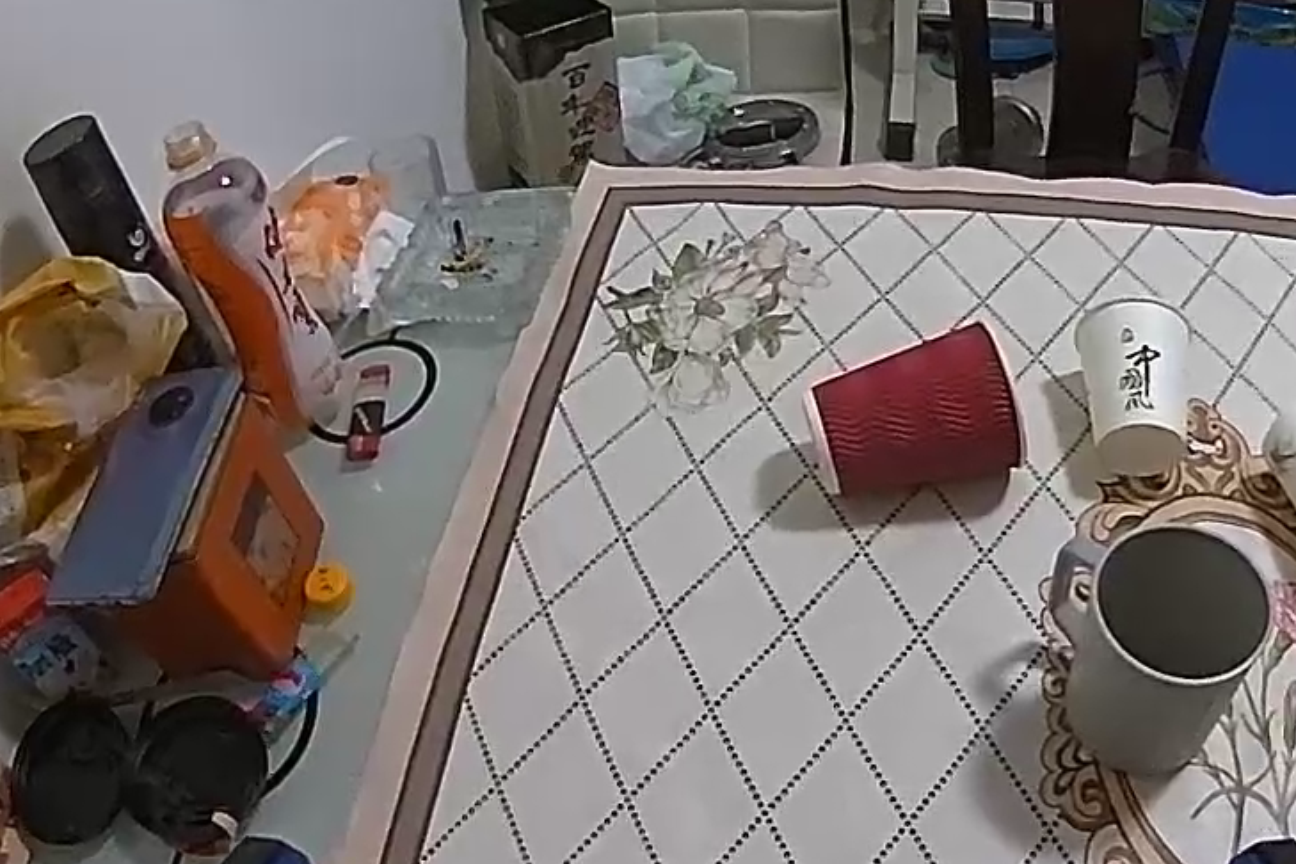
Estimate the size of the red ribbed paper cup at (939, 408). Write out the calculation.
Physical size ~ 10.9 cm
Edges: (812, 434), (1013, 394)
Apparent size = sqrt((1013 - 812)**2 + (434 - 394)**2) = 205 px
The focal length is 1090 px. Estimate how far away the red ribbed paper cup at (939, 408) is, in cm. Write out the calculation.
Depth = focal length * physical size / apparent size = 1090 * 10.9 / 205 = 58.0 cm
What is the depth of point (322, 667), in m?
0.58
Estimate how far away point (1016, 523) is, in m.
0.60
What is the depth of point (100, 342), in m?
0.54
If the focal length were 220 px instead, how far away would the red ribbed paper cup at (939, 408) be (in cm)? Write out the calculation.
Depth = focal length * physical size / apparent size = 220 * 10.9 / 205 = 11.7 cm
